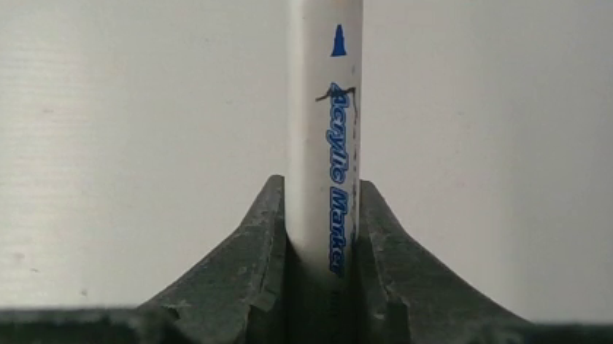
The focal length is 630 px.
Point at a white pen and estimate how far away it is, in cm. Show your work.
Location: (324, 145)
Endpoints: (289, 120), (358, 120)
Size in pixels = 358 − 289 = 69 px
True size ≈ 1.1 cm
Distance from the camera = focal length × true size ÷ size in pixels = 630 × 1.1 ÷ 69 = 10.0 cm
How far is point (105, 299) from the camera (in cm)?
30.7
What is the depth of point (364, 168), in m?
0.33
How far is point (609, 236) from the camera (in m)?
0.33
